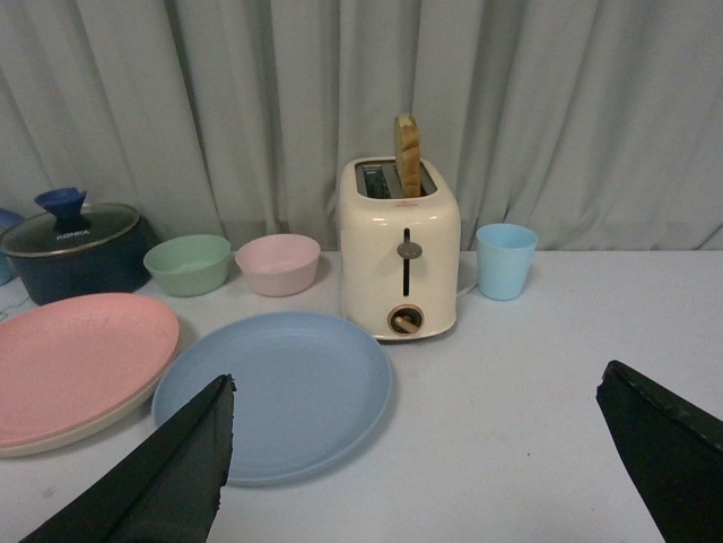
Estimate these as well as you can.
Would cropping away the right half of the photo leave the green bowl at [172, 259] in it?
yes
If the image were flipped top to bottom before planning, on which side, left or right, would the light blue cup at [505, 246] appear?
right
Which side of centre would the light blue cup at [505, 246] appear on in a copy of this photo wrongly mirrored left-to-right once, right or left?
left
